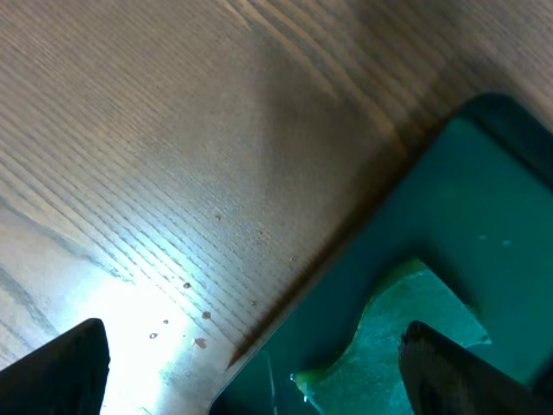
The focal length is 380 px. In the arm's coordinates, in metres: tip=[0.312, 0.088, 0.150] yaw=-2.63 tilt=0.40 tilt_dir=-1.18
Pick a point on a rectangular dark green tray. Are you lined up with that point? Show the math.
Rectangular dark green tray: pixel (501, 211)
Spot straight below the gripper: (243, 243)
Error right in the picture: about 0.178 m
Error up in the picture: about 0.024 m
Picture right, in the arm's axes = (cos(yaw), sin(yaw)) = (cos(-2.63), sin(-2.63)) = (-0.872, -0.490)
Picture up, in the arm's axes = (-sin(yaw), cos(yaw)) = (0.490, -0.872)
Move = error right * picture right + error up * picture up = 0.178 * (-0.872, -0.490) + 0.024 * (0.490, -0.872) = (-0.143, -0.108) m
Target = tip + move = (0.312, 0.088) + (-0.143, -0.108) = (0.169, -0.020) m
Distance to move = sqrt((-0.143)^2 + (-0.108)^2) = 0.179 m
Lined up (within 0.02 m)? 0.179 >= 0.02, so no
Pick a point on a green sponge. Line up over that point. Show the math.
Green sponge: pixel (350, 387)
Spot straight below the gripper: (243, 243)
Error right in the picture: about 0.068 m
Error up in the picture: about -0.087 m
Picture right, in the arm's axes = (cos(yaw), sin(yaw)) = (cos(-2.63), sin(-2.63)) = (-0.872, -0.490)
Picture up, in the arm's axes = (-sin(yaw), cos(yaw)) = (0.490, -0.872)
Move = error right * picture right + error up * picture up = 0.068 * (-0.872, -0.490) + (-0.087) * (0.490, -0.872) = (-0.102, 0.043) m
Target = tip + move = (0.312, 0.088) + (-0.102, 0.043) = (0.210, 0.131) m
Distance to move = sqrt((-0.102)^2 + 0.043^2) = 0.111 m
Lined up before the move (within 0.02 m)? 0.111 >= 0.02, so no
